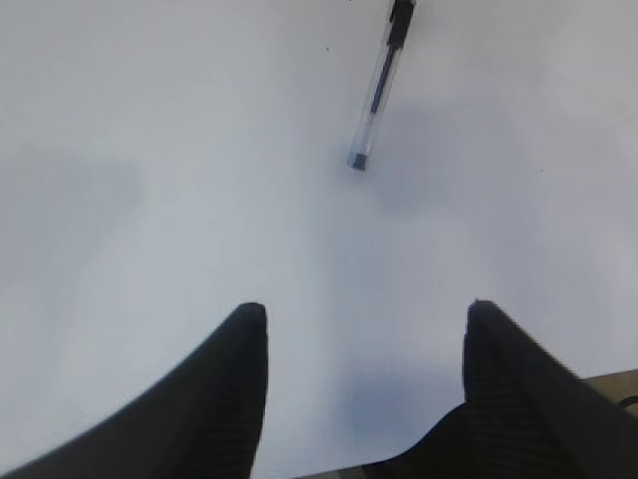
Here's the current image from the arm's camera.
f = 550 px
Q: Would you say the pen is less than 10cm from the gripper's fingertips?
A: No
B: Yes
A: A
